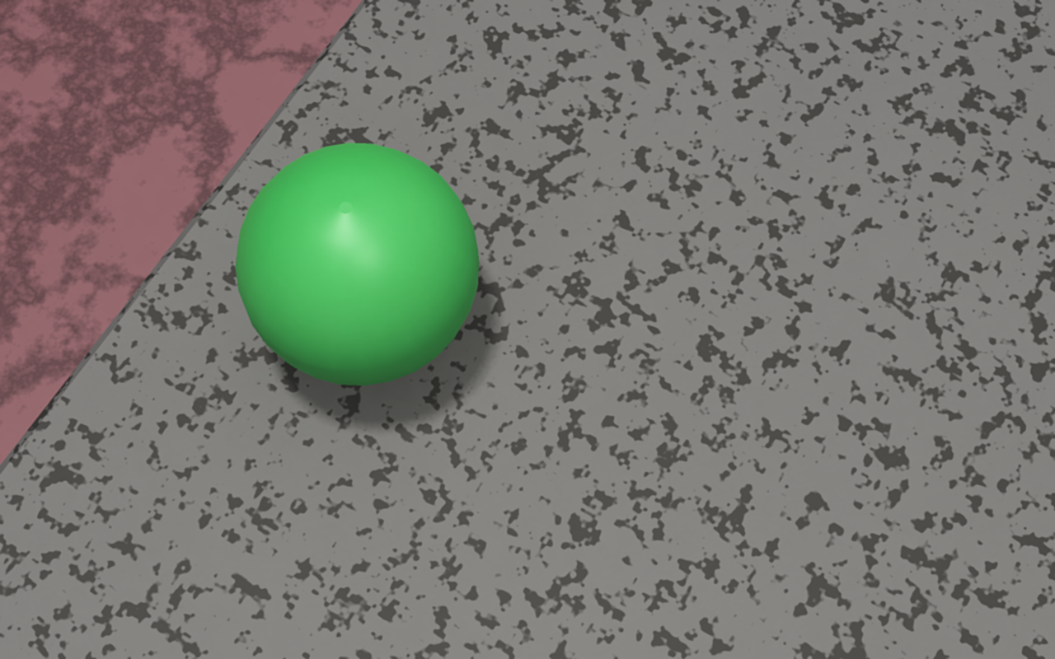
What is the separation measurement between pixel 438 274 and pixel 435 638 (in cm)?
5.9

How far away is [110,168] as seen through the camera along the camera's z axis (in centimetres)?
137.0

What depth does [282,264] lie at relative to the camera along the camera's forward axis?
0.828 ft

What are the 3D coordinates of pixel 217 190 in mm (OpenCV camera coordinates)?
(-57, -25, 299)

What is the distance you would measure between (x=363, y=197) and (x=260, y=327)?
0.03 metres

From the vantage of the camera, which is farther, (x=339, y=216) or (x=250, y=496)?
(x=250, y=496)

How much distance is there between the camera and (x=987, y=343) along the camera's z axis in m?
0.28

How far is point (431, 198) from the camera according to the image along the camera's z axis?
0.846 ft

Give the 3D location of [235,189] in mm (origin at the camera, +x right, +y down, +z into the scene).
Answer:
(-53, -25, 298)

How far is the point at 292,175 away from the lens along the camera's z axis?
259 mm

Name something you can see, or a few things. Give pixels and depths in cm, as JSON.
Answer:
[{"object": "ball", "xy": [357, 264], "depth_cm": 25.0}]

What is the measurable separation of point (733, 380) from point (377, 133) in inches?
3.15

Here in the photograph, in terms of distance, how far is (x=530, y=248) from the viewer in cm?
29.3

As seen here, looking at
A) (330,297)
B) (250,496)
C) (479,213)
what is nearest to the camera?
(330,297)

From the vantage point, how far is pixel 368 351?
0.26 metres

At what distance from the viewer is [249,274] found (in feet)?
0.85

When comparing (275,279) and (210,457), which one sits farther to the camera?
(210,457)

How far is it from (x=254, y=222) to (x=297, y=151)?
4.5cm
